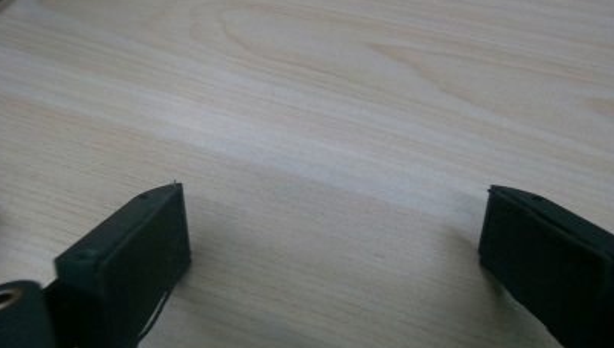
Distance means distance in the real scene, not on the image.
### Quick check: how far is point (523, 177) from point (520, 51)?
0.063 m.

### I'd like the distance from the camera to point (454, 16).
0.151 m.

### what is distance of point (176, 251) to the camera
0.078 m.

